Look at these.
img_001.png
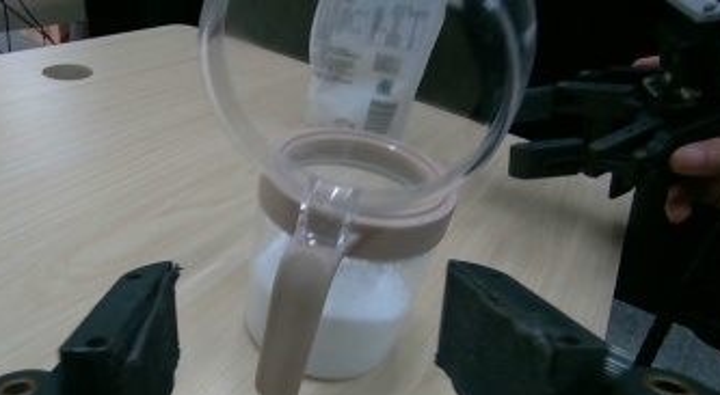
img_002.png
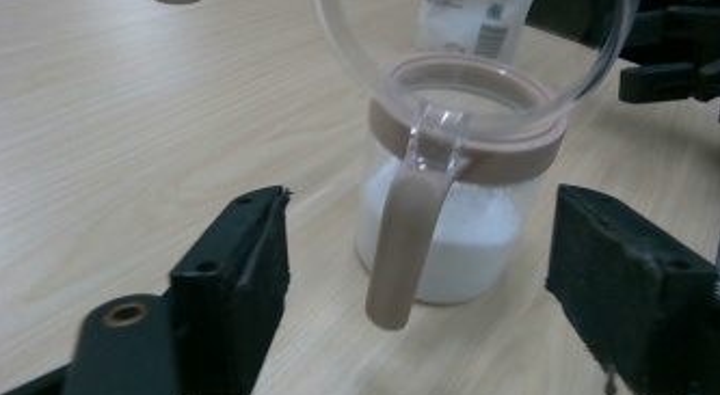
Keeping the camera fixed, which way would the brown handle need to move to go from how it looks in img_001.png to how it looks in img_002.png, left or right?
Right.
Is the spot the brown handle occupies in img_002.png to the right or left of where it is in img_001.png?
Right.
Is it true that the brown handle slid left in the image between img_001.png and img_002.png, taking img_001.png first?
No.
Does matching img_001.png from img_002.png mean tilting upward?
Yes.
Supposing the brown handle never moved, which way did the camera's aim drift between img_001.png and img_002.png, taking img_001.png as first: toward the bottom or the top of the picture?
The bottom.
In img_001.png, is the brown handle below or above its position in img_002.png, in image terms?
Below.
